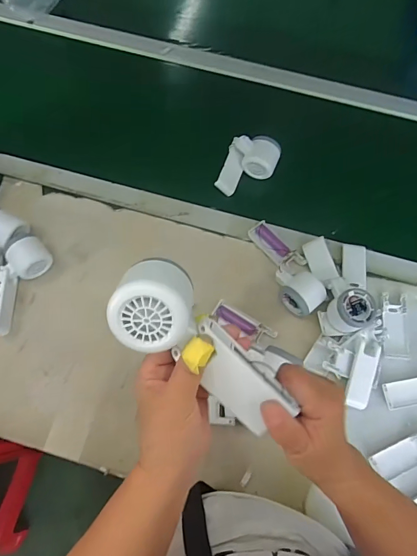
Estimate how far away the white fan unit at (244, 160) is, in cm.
67.8
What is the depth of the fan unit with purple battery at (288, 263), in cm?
62.6
